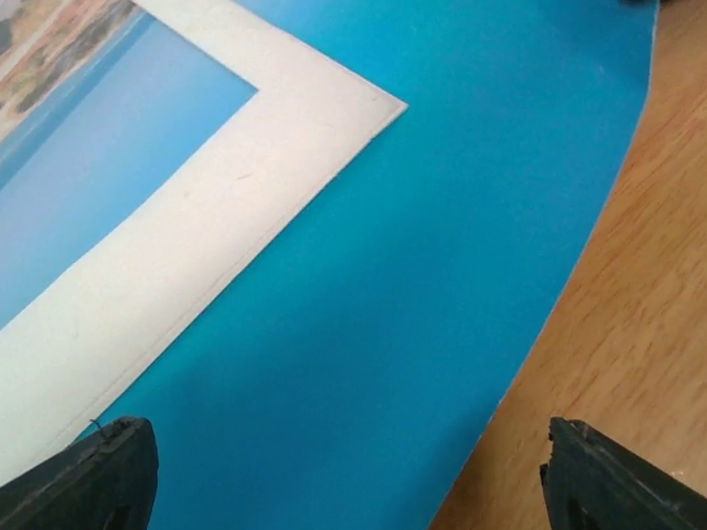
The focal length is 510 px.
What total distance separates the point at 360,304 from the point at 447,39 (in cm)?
10.2

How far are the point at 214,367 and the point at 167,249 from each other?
1.77 inches

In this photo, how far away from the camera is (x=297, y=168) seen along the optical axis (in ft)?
0.552

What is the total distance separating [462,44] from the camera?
0.587 ft

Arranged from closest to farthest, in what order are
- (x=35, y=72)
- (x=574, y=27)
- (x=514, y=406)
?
(x=514, y=406) → (x=574, y=27) → (x=35, y=72)

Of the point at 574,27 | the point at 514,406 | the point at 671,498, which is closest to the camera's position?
the point at 671,498

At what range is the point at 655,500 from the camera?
64mm

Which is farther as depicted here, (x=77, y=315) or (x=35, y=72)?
(x=35, y=72)

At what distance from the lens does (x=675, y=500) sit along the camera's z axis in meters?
0.064

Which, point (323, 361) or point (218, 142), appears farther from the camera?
point (218, 142)

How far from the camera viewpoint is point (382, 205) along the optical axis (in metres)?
0.157

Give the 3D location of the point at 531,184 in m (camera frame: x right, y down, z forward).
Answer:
(0.053, -0.024, 0.153)

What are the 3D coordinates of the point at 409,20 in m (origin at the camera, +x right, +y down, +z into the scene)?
(0.021, -0.090, 0.188)

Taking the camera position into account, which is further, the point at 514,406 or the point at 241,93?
the point at 241,93

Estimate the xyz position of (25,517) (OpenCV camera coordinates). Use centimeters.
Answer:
(-3.9, 3.0, 5.9)

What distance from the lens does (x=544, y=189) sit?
0.151 m

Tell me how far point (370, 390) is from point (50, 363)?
102 millimetres

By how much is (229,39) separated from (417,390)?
0.508 ft

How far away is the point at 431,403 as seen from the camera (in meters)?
0.132

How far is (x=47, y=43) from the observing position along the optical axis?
227 millimetres

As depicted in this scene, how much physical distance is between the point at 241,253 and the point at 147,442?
7.6cm

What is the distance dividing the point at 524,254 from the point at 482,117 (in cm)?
4.9

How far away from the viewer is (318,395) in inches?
5.42
